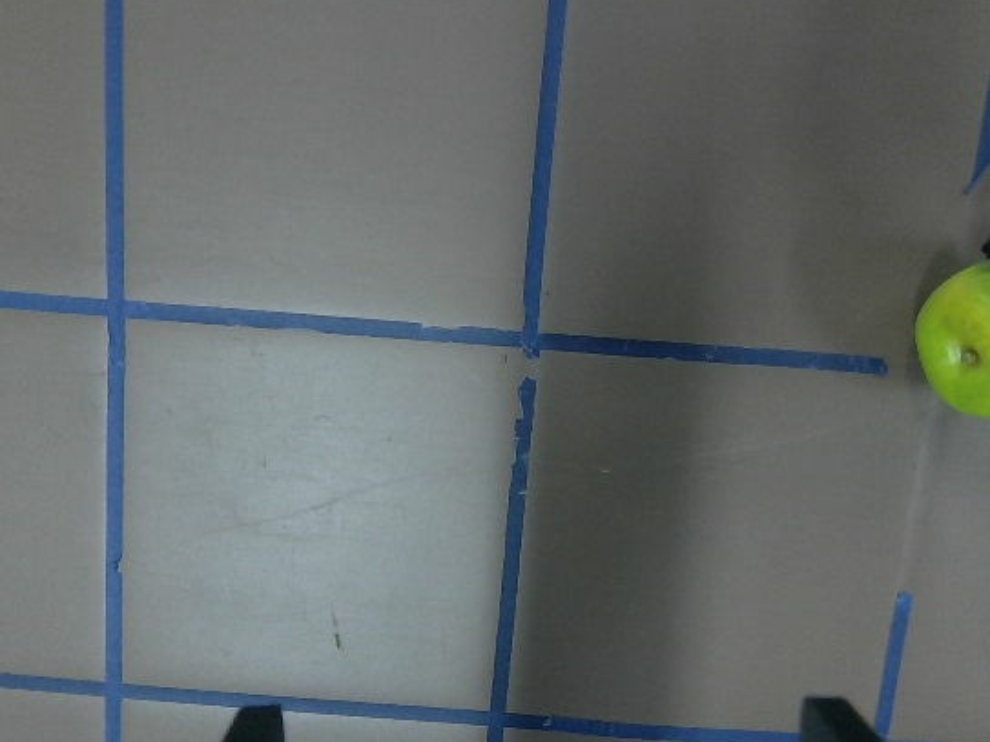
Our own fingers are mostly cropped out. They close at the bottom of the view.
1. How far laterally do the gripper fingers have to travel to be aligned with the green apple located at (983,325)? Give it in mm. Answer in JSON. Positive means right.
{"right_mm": 241}
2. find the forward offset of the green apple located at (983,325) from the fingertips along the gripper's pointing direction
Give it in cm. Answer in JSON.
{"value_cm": 27.2}
